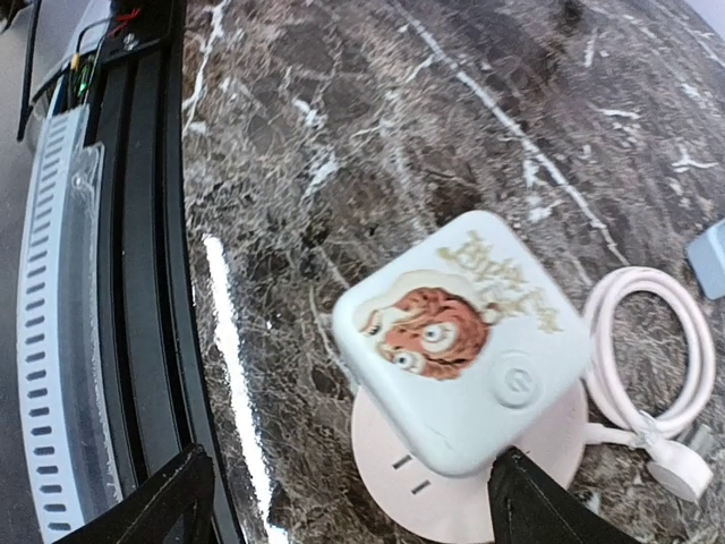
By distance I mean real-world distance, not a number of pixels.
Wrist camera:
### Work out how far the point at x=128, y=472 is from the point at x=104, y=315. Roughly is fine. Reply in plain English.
Somewhere around 84 mm.

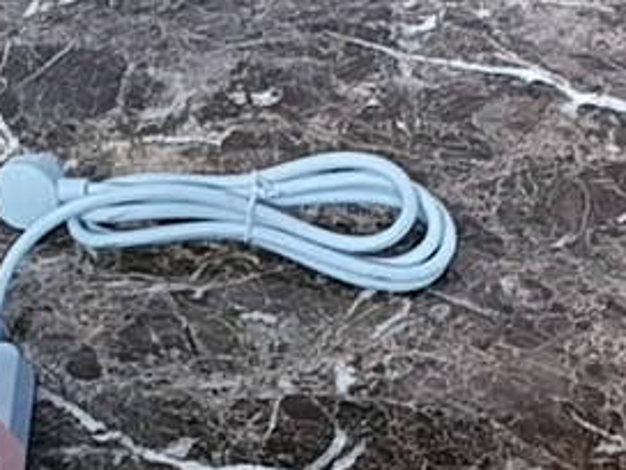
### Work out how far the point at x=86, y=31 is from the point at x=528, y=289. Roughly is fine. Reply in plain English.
Somewhere around 297 mm.

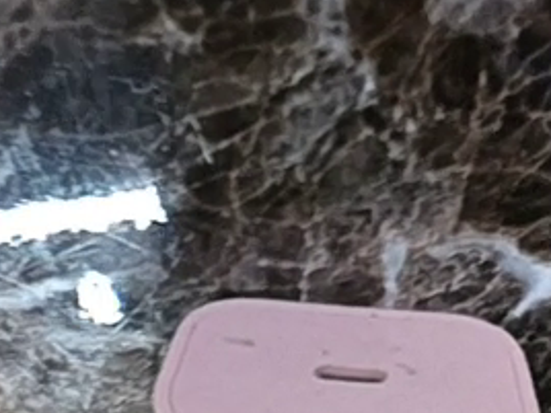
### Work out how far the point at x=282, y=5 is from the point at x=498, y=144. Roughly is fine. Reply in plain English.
Somewhere around 30 mm.

